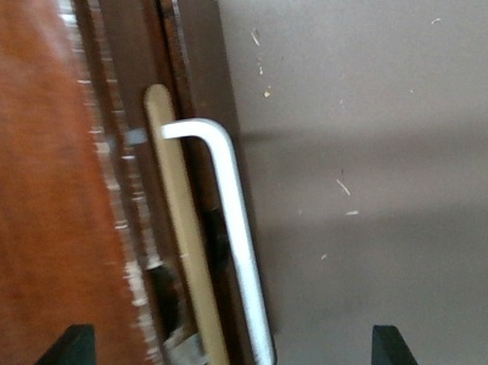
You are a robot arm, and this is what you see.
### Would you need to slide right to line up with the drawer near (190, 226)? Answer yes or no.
No

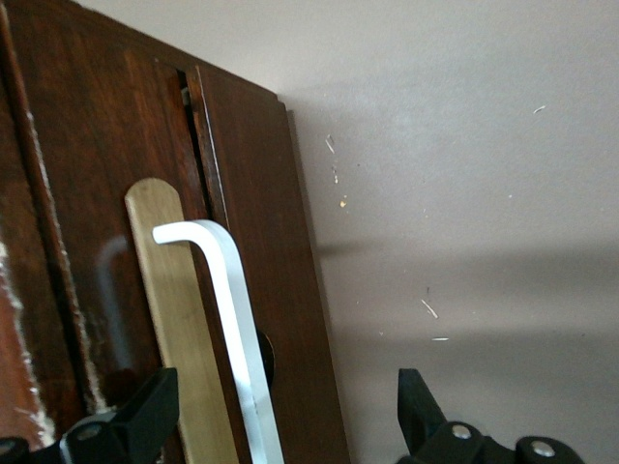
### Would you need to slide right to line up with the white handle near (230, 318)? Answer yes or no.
No

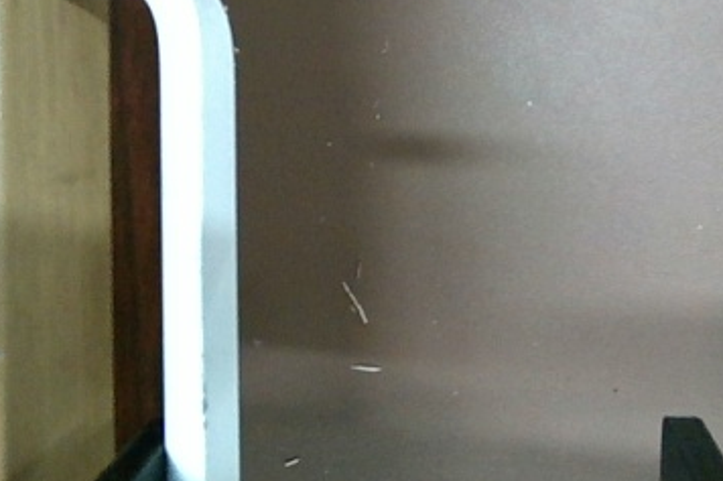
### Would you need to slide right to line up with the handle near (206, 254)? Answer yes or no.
No

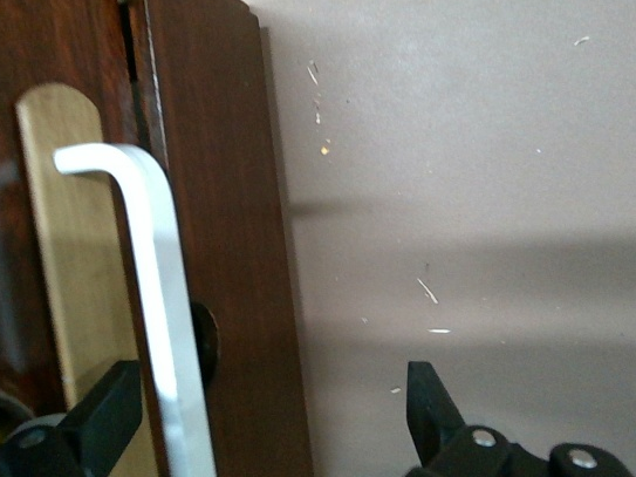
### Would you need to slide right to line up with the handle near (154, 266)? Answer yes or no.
No

